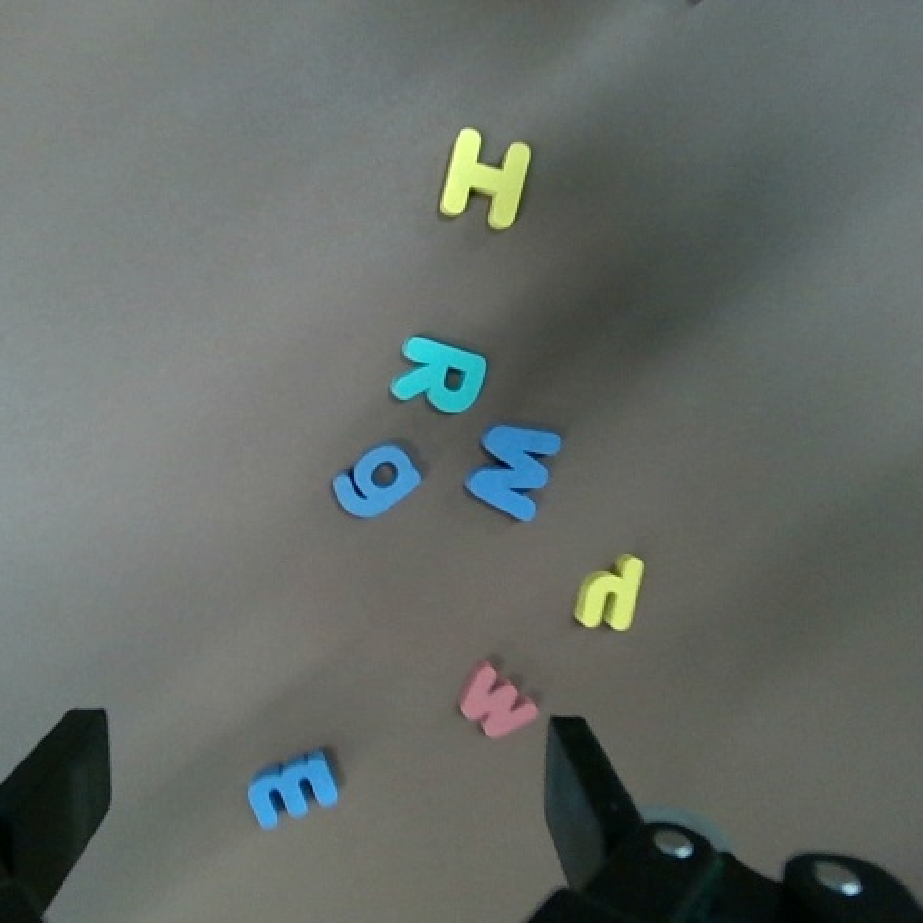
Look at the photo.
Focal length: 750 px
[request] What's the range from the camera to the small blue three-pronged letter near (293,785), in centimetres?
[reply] The camera is 32.6 centimetres from the small blue three-pronged letter near (293,785).
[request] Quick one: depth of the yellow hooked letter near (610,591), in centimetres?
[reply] Estimated at 32.9 centimetres.
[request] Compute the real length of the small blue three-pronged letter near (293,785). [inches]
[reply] Approximately 1.5 inches.
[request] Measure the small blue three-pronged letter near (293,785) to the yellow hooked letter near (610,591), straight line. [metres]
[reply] Approximately 0.164 metres.
